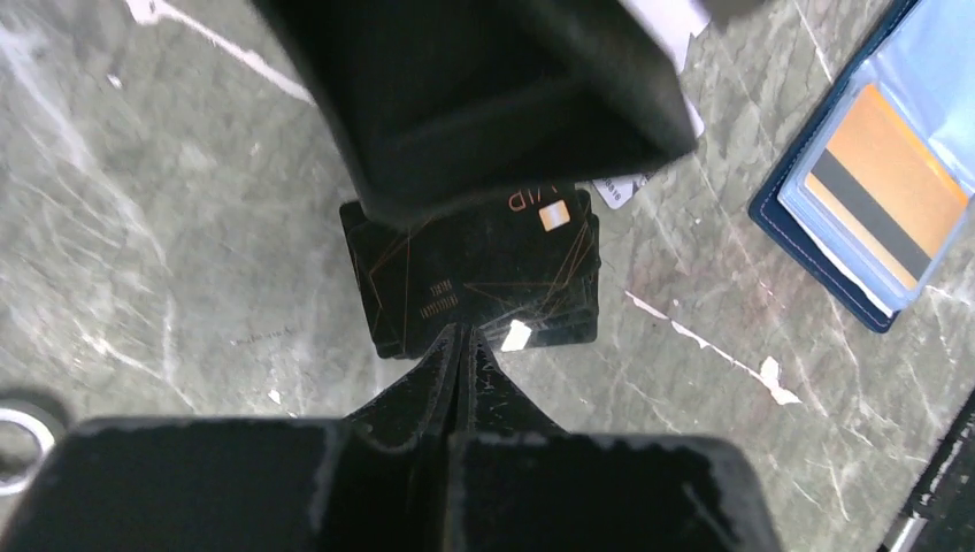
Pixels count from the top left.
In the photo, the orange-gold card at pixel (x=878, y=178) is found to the right of the gripper.
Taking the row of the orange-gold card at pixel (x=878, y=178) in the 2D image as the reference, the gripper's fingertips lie below it.
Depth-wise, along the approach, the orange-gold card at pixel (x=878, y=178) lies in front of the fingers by 3.8 inches.
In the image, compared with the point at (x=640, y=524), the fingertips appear higher.
